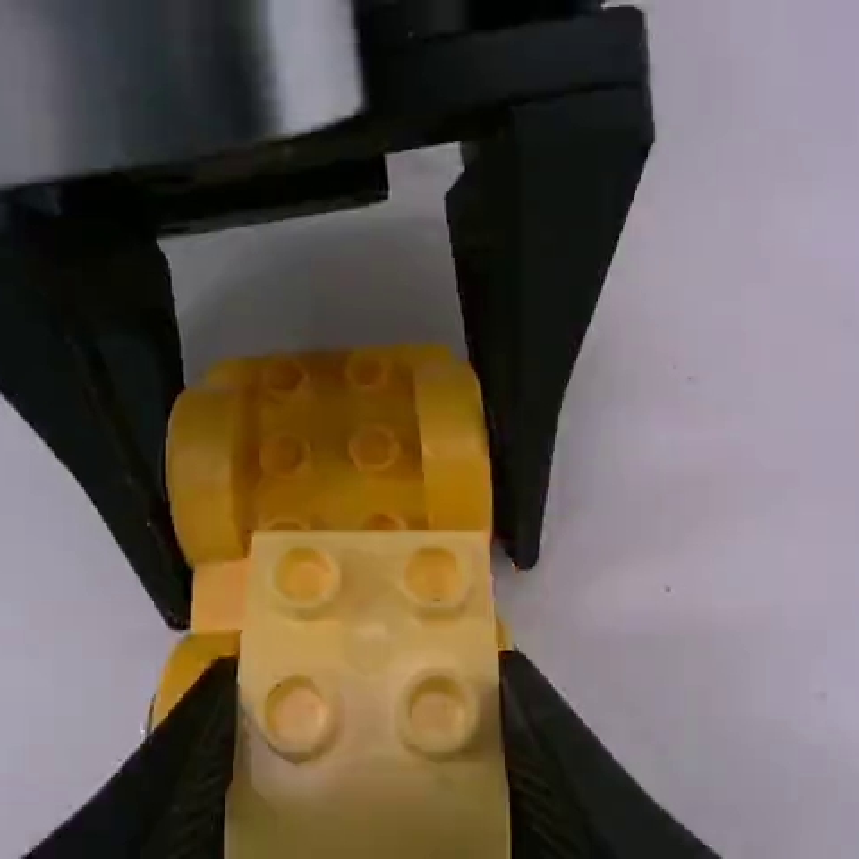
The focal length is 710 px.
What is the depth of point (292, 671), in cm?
8.4
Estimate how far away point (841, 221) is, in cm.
16.7
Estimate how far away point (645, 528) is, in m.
0.141
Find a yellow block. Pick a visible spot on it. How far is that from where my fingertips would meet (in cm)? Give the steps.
Where the fingertips would meet: at (375, 695), depth ≈ 9.5 cm
Yellow block: at (371, 756), depth ≈ 8.1 cm
Ahead = object depth − fingertip depth = 8.1 − 9.5 = -1.4 cm
Right of the fingertips ≈ -0.1 cm
Down from the fingertips ≈ 0.2 cm
Total distance = √(ahead² + right² + down²) = √((-1.4)² + (-0.1)² + 0.2²) = 1.4 cm
